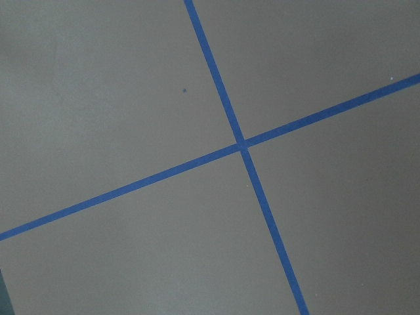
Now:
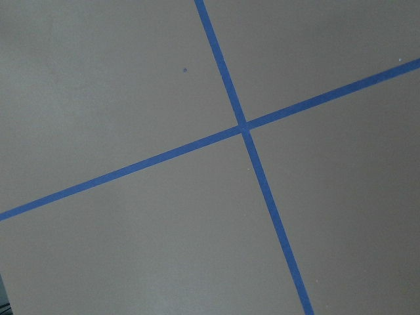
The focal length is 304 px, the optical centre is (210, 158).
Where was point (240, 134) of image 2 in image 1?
[239, 152]
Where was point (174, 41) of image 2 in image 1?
[173, 62]
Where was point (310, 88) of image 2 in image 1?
[305, 107]
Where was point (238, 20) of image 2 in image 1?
[235, 42]
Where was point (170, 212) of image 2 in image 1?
[173, 227]
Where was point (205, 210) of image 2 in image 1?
[206, 225]
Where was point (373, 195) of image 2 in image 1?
[369, 209]
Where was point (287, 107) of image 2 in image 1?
[284, 125]
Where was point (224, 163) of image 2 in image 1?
[224, 179]
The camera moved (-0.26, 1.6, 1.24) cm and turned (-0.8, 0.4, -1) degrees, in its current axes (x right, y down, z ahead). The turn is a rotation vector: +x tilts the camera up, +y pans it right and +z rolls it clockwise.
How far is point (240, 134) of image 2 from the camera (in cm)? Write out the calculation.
In image 1: (239, 152)
Lens distortion: small
With the camera's turn undone = (239, 152) rotated by (0.8, -0.4, 1) degrees = (237, 148)
Parallax in y = 148 - 134 = 14 px
Pixels from centre = 148 - 158 = -10 px
Depth = (focal length * move down - pixels from centre * move ahead) / parallax = (304 * 1.6 - (-10) * 1.24) / 14 = (486.4 - (-12.4)) / 14 = 498.8 / 14 = 35.6 cm
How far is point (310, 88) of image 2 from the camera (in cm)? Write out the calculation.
In image 1: (305, 107)
Lens distortion: small
With the camera's turn undone = (305, 107) rotated by (0.8, -0.4, 1) degrees = (304, 104)
Parallax in y = 104 - 88 = 16 px
Pixels from centre = 104 - 158 = -54 px
Depth = (focal length * move down - pixels from centre * move ahead) / parallax = (304 * 1.6 - (-54) * 1.24) / 16 = (486.4 - (-66.96)) / 16 = 553.36 / 16 = 34.6 cm
